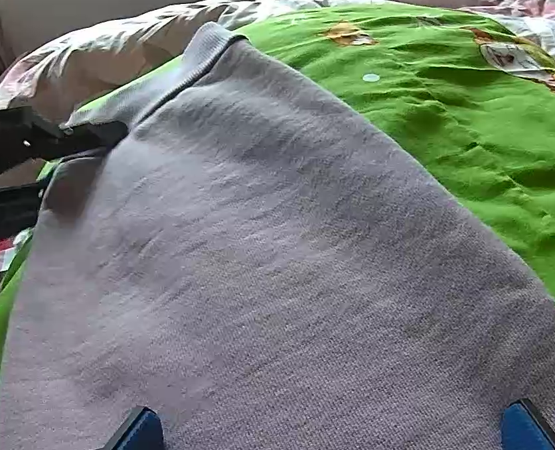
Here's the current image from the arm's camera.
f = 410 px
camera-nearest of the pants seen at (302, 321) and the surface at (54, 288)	The pants seen at (302, 321)
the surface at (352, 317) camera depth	4.7 inches
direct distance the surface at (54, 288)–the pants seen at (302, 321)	4.7 inches
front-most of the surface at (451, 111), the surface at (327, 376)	The surface at (327, 376)
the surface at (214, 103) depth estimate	8.5 inches
